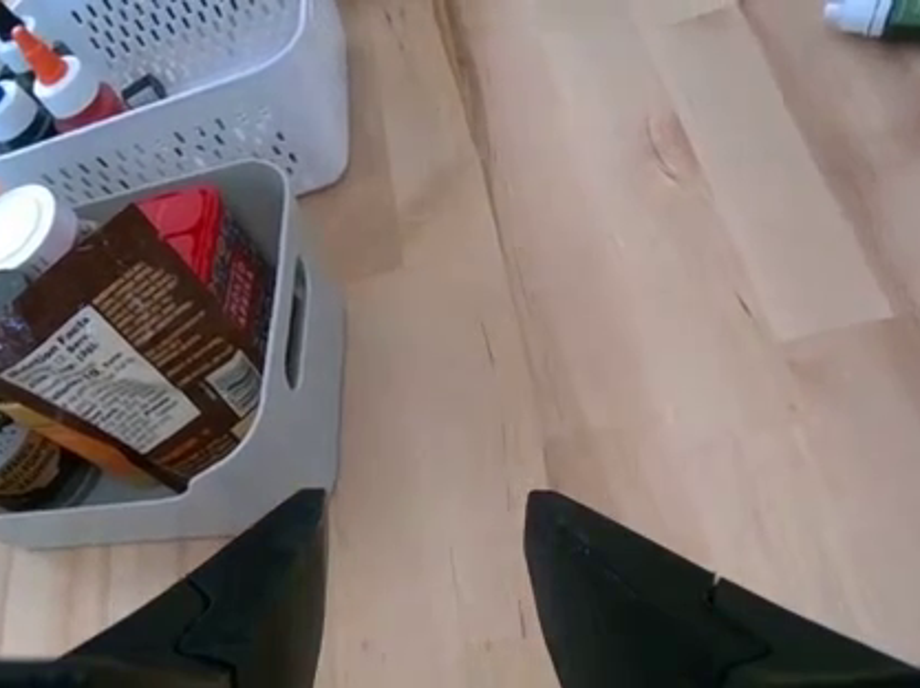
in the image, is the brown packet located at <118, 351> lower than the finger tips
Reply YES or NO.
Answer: NO.
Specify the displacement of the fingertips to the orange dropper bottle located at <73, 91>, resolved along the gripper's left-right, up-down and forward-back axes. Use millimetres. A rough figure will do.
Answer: Travel 150mm to the left, 80mm up and 271mm forward.
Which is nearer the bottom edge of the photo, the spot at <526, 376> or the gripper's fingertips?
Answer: The gripper's fingertips are closer to the bottom edge than the spot at <526, 376>.
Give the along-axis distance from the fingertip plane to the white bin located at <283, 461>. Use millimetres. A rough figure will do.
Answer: Around 138mm to go.
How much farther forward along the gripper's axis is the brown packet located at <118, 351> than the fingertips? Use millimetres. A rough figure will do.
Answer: Approx. 148mm.
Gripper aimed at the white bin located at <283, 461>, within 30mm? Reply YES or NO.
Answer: NO.
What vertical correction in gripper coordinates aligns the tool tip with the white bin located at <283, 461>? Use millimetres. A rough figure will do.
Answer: The up/down offset of the white bin located at <283, 461> from the tool axis, in gripper coordinates, is 52mm down.
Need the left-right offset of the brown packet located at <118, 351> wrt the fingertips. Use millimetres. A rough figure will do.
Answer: Maybe 99mm to the left.
